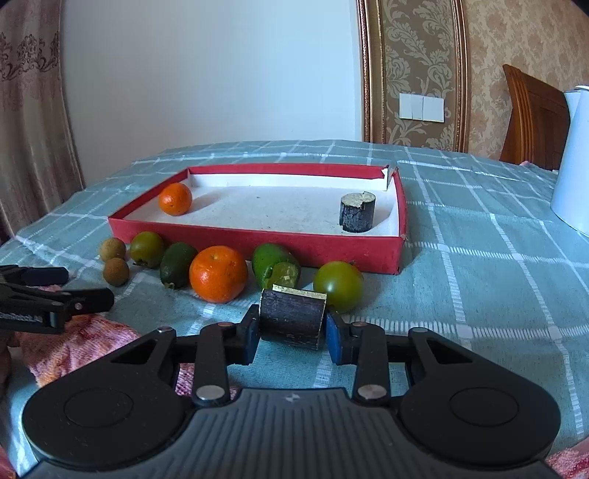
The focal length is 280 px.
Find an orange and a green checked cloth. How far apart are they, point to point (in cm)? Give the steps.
Orange: at (217, 270), depth ≈ 18.6 cm
Green checked cloth: at (496, 275), depth ≈ 19.7 cm
Gap in the image plane ≈ 23.5 cm
Depth gap = 19.7 - 18.6 = 1.1 cm
Total distance = sqrt(gap in the image plane^2 + depth gap^2) = sqrt(23.5^2 + 1.1^2) = 23.5 cm
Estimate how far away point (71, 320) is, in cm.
15.1
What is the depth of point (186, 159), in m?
0.62
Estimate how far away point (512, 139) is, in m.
0.76
